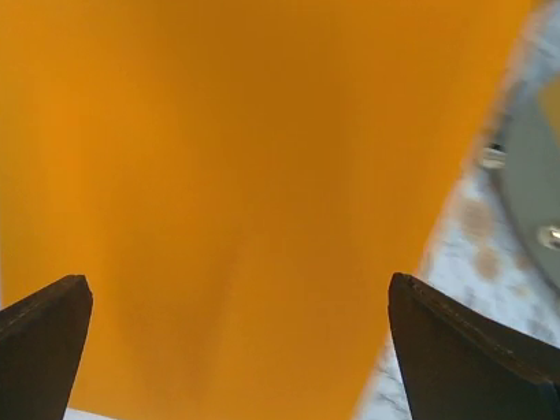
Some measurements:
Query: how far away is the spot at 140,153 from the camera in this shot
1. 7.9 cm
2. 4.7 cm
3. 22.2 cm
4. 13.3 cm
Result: 3
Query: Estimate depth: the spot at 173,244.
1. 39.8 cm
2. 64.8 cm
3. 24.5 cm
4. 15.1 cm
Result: 3
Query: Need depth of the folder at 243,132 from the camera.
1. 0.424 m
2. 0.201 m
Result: 2
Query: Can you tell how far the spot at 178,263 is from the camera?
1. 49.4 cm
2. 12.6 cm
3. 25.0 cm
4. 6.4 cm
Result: 3
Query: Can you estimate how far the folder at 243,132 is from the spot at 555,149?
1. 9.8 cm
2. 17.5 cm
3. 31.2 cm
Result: 3
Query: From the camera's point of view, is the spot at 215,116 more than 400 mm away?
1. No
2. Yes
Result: 1
